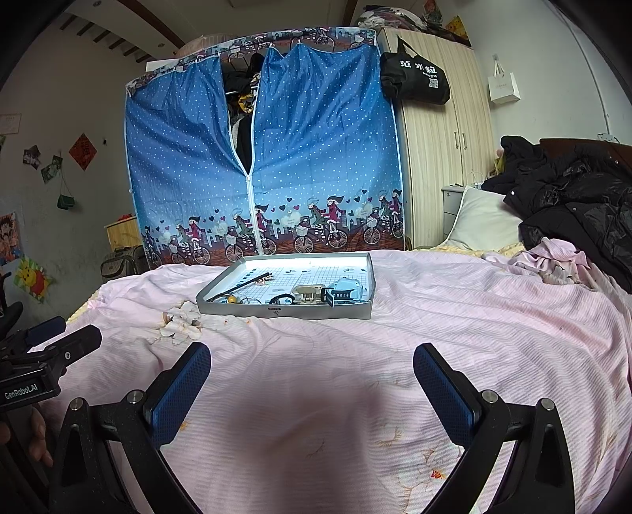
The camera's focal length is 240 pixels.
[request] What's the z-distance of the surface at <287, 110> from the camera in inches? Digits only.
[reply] 39.4
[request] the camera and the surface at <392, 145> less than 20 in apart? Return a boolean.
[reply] false
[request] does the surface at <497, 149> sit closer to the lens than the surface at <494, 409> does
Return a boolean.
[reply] false
